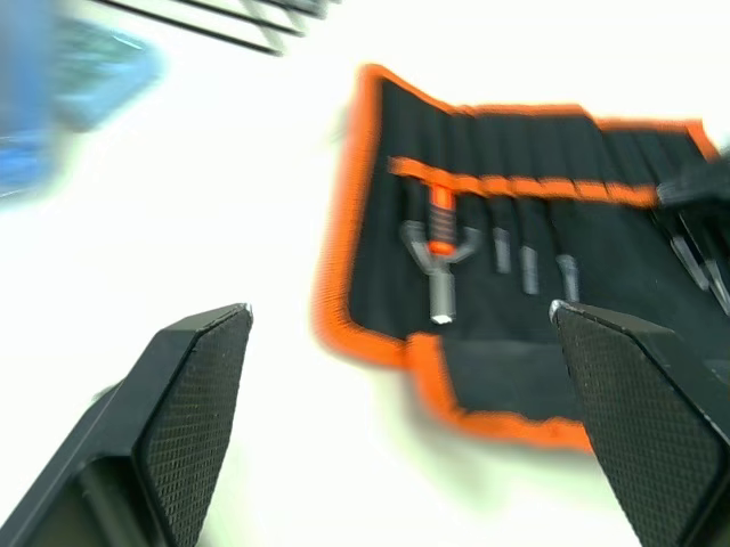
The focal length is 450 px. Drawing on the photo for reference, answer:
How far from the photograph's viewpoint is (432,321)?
0.18 metres

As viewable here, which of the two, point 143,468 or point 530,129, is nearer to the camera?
point 143,468

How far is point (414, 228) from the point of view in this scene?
0.21 meters

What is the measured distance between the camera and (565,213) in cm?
21.9

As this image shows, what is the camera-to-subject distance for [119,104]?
27.5 centimetres

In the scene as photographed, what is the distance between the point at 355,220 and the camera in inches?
7.91

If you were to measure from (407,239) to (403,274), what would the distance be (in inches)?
0.71

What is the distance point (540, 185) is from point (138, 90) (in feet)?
0.83

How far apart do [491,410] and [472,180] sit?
4.78 inches

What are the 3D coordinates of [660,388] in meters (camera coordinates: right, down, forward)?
(0.044, 0.017, 0.066)

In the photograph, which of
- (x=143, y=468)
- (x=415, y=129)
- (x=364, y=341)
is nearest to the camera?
(x=143, y=468)

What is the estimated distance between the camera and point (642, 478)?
7.2cm

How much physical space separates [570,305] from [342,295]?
97mm

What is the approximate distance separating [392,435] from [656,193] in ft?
0.58

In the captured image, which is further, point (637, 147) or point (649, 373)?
point (637, 147)

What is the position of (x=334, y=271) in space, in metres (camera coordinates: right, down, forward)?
(-0.013, 0.000, 0.184)

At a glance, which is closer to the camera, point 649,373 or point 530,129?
point 649,373

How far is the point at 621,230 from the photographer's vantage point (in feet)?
0.70

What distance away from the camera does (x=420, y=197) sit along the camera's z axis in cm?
21.7

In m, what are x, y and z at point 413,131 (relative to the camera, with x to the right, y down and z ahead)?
(0.026, -0.076, 0.244)

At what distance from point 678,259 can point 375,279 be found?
0.468 ft

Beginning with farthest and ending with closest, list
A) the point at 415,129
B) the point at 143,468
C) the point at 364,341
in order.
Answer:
the point at 415,129 → the point at 364,341 → the point at 143,468

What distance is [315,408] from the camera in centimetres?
17.4
